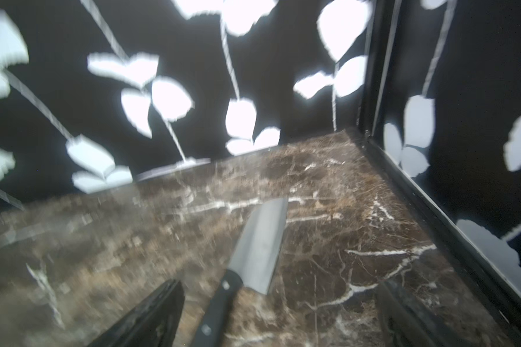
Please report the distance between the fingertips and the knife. It measures 17.4 centimeters.
